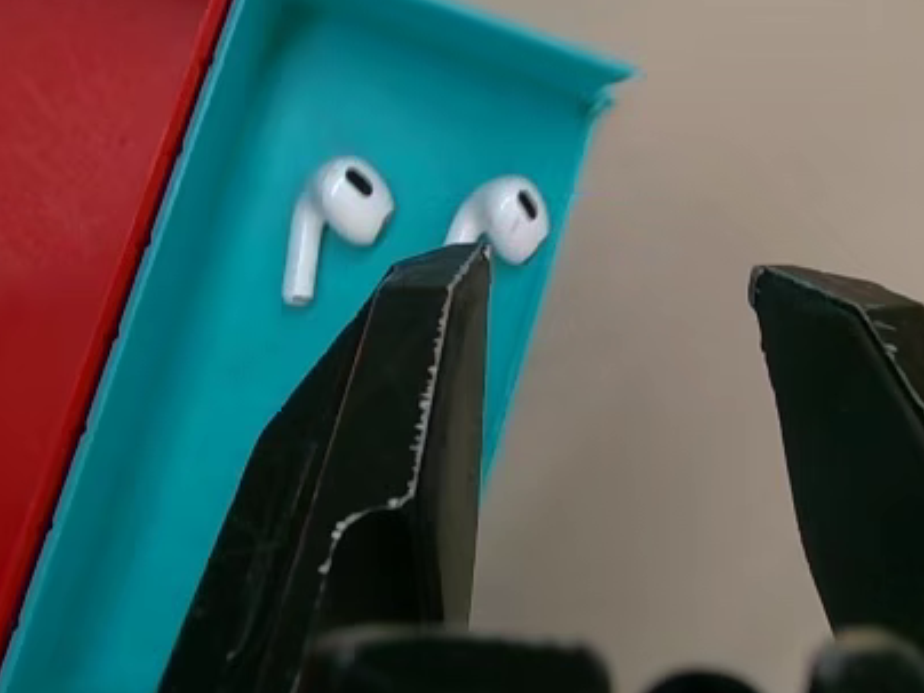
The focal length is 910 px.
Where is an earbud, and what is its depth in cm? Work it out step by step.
Pixel: (348, 200)
Edges: (285, 266), (378, 174)
Apparent size = √((378 - 285)² + (266 - 174)²) = 131 px
True size ≈ 2.6 cm
Depth = focal length · true size / apparent size = 910 · 2.6 / 131 = 18.1 cm
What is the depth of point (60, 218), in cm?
17.2
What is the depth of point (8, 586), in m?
0.145
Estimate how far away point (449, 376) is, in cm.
7.0
